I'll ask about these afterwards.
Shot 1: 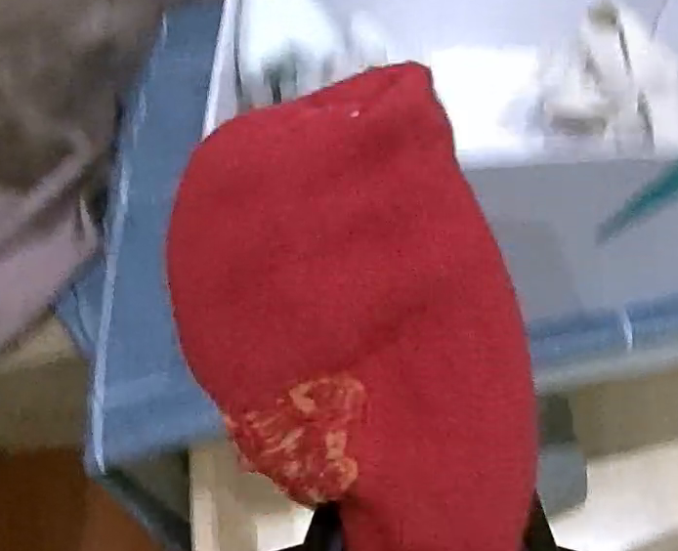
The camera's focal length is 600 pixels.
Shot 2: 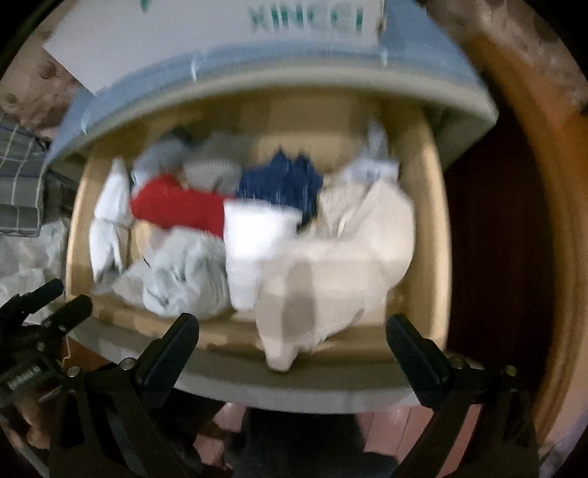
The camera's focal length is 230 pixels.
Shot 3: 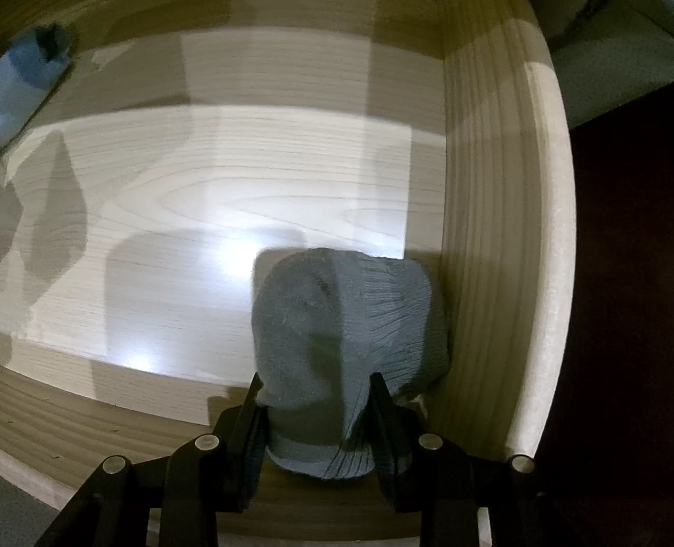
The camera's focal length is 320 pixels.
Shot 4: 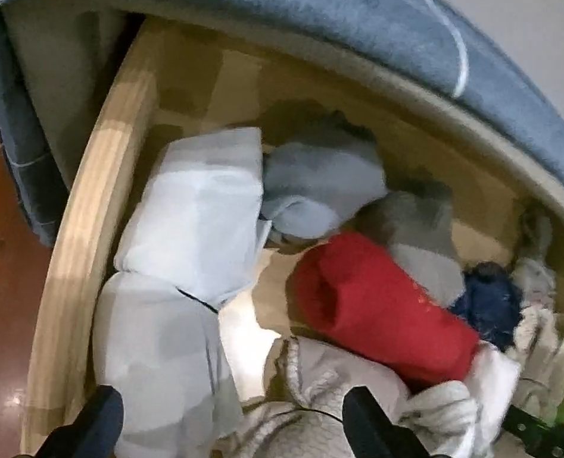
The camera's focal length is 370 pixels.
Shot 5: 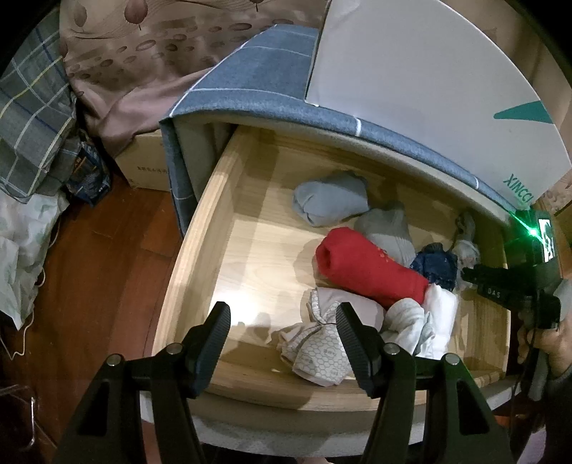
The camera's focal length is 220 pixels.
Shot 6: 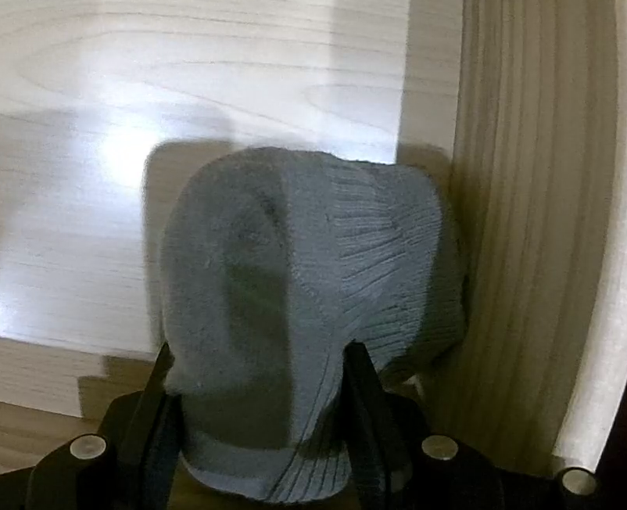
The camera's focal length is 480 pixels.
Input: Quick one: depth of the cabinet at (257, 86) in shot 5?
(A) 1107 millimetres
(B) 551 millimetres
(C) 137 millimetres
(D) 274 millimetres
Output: (C) 137 millimetres
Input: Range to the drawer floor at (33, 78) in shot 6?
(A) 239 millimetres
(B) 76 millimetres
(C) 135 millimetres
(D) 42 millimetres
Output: (C) 135 millimetres
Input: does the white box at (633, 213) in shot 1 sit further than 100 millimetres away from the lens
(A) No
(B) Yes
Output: (B) Yes
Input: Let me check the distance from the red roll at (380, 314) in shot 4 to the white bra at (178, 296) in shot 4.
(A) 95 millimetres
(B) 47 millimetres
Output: (A) 95 millimetres
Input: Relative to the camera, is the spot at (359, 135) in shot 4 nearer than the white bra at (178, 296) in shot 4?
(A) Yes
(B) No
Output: (B) No
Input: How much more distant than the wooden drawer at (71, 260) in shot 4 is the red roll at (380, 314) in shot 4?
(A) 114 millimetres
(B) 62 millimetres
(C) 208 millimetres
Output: (B) 62 millimetres
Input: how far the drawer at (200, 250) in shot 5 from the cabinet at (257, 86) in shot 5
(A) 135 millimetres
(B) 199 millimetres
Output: (A) 135 millimetres
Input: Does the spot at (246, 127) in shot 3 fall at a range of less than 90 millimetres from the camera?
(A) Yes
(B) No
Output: (B) No
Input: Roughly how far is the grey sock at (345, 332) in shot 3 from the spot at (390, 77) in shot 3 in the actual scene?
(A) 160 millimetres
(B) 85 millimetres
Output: (A) 160 millimetres
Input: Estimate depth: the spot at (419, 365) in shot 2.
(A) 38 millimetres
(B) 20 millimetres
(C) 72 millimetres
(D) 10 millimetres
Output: (C) 72 millimetres
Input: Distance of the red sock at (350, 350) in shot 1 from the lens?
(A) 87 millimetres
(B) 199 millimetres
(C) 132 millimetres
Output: (A) 87 millimetres
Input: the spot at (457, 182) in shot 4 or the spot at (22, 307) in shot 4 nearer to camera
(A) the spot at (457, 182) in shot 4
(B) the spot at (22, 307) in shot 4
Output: (A) the spot at (457, 182) in shot 4
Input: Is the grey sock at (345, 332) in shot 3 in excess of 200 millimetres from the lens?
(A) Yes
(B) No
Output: (B) No
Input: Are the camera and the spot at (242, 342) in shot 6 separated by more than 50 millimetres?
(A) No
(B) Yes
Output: (B) Yes
